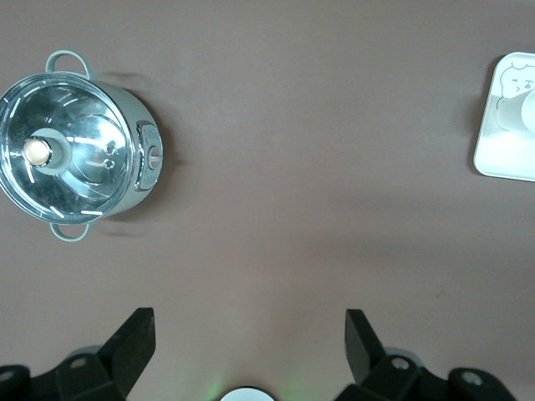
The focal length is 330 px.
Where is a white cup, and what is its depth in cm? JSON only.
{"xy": [515, 114], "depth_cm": 55.7}
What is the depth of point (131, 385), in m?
0.126
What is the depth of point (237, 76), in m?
0.608
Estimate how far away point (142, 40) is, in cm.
60.5
